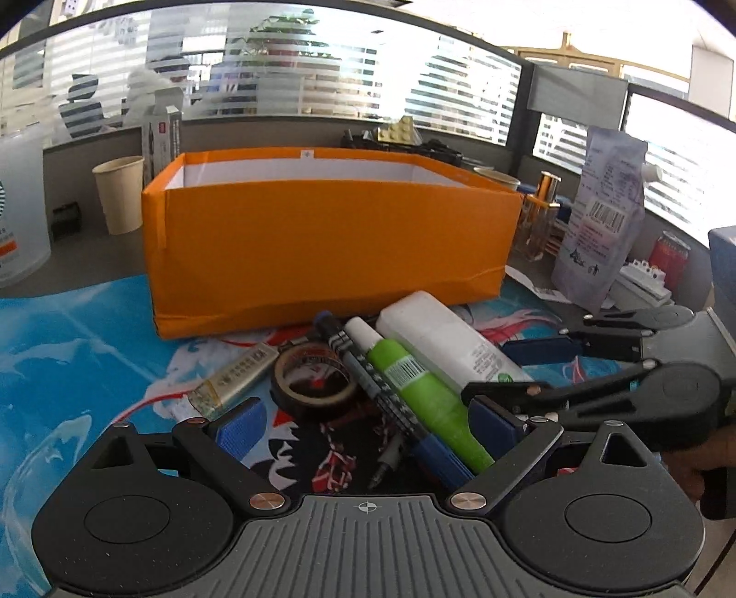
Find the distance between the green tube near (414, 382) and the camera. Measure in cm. 19.3 cm
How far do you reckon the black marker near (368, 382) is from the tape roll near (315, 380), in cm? 4.4 cm
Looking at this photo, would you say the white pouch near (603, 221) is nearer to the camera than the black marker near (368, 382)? No
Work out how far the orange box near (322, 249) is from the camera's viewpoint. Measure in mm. 213 mm
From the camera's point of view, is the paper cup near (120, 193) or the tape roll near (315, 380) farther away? The paper cup
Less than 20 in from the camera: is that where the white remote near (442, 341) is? Yes
